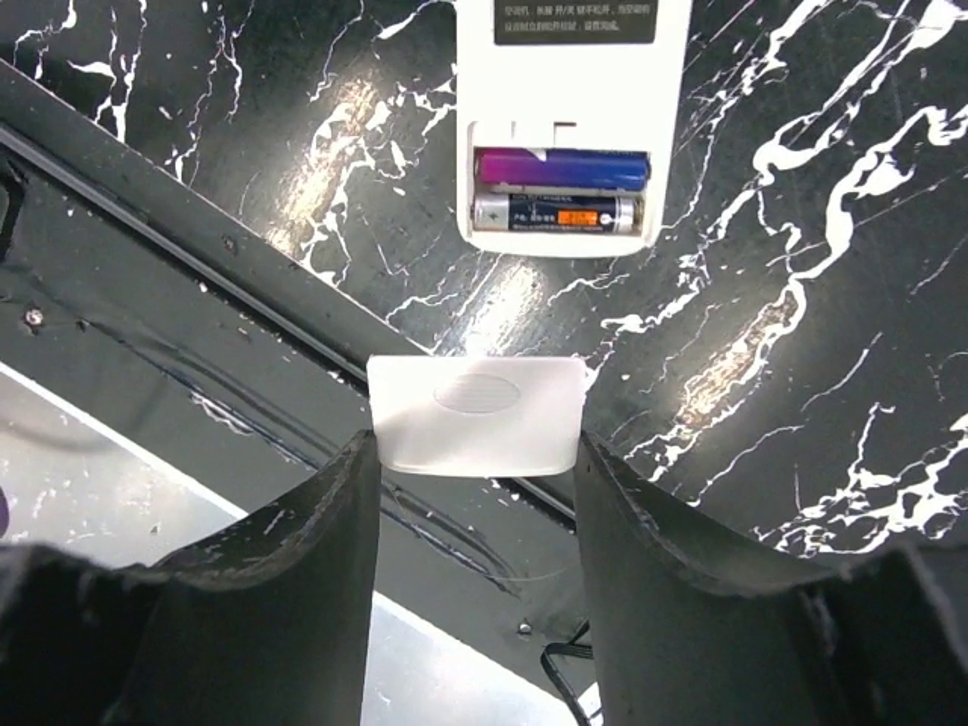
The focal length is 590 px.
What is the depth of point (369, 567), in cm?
11.7
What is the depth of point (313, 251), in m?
0.313
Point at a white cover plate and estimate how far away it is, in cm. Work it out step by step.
Position in the image: (451, 416)
Opposite edges: (372, 415), (581, 415)
Size in the image = 581 - 372 = 209 px
Real size ≈ 4.9 cm
Depth = focal length * real size / size in the image = 590 * 4.9 / 209 = 13.8 cm
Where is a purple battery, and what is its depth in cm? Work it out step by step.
Position in the image: (519, 167)
Opposite edges: (476, 165), (647, 172)
Size in the image = sqrt((647 - 476)^2 + (172 - 165)^2) = 171 px
Real size ≈ 4.3 cm
Depth = focal length * real size / size in the image = 590 * 4.3 / 171 = 14.8 cm
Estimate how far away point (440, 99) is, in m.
0.277
